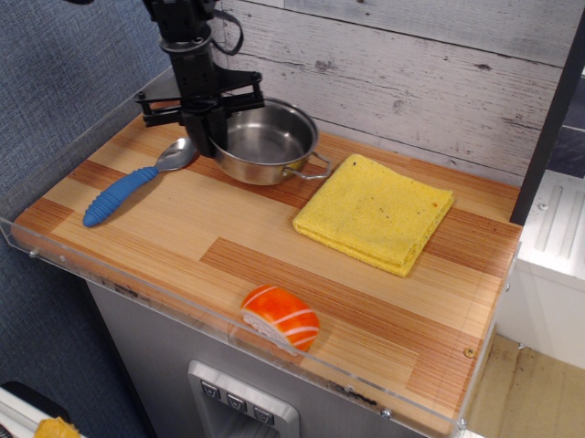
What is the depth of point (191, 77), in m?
0.428
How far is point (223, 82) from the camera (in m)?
0.446
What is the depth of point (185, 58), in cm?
41.5
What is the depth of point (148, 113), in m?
0.455
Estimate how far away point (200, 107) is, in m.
0.458
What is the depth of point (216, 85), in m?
0.439
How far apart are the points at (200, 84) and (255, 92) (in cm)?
4.8
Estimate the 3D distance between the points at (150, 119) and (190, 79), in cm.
5.4
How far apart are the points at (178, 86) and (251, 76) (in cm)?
6.0
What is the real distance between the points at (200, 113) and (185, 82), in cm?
3.6
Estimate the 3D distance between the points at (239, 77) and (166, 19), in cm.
7.7
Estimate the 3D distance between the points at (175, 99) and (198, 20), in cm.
6.7
